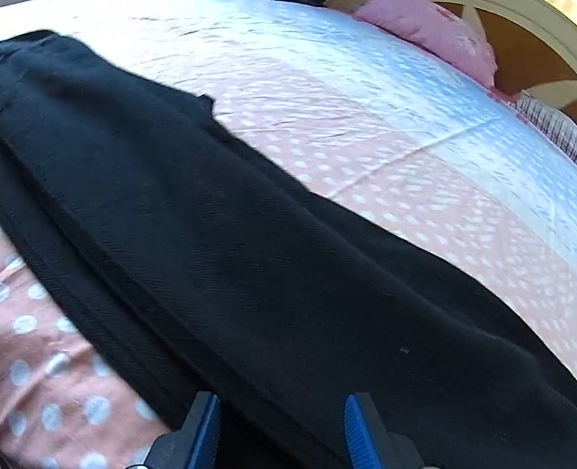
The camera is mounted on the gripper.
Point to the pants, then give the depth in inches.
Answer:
214,222, 7.1 inches
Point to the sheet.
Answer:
401,135
